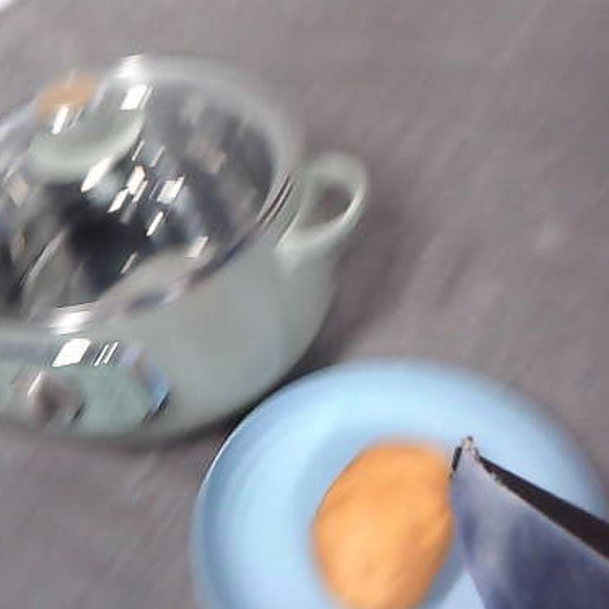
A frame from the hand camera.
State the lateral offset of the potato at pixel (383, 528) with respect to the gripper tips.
right by 8.6 cm
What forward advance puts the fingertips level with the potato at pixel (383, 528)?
16.5 cm
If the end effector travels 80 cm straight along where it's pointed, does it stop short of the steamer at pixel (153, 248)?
no
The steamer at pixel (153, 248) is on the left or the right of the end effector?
left
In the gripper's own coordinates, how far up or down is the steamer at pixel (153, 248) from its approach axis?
down by 7.1 cm
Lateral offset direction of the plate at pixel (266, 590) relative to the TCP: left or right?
right
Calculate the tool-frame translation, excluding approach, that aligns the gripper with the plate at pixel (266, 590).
right by 3.7 cm / down by 19.6 cm
